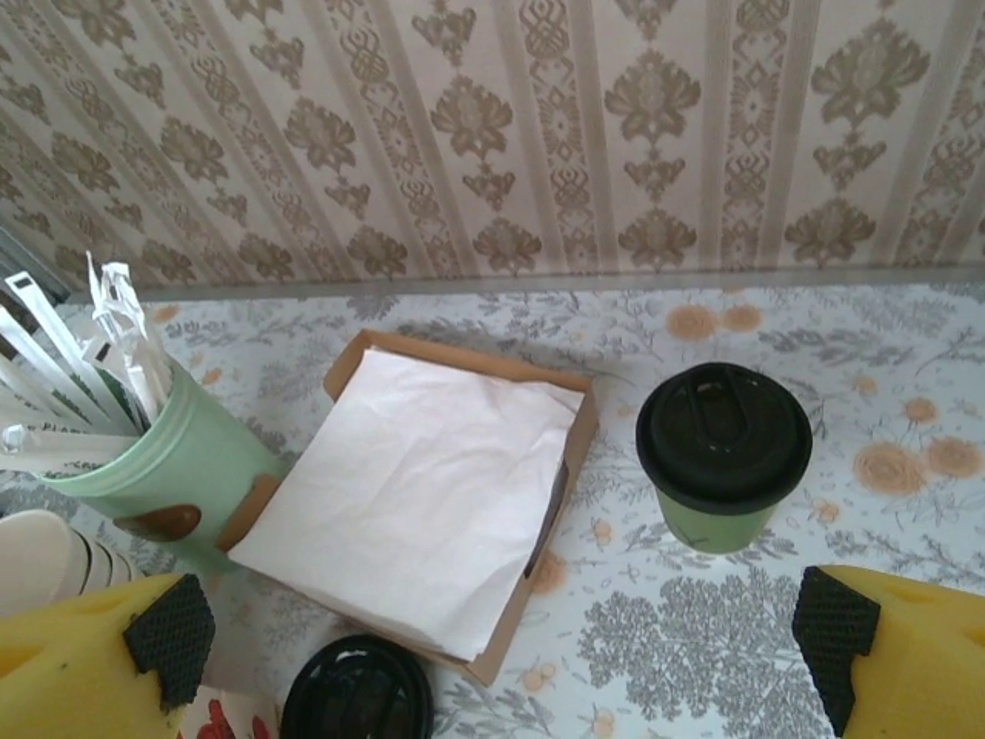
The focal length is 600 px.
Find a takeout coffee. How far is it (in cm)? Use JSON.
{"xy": [724, 456], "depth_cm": 30.1}
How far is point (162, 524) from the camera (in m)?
0.397
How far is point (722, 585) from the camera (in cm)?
37.8
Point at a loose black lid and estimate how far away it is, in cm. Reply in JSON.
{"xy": [357, 698], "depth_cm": 36.3}
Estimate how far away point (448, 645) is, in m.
0.342
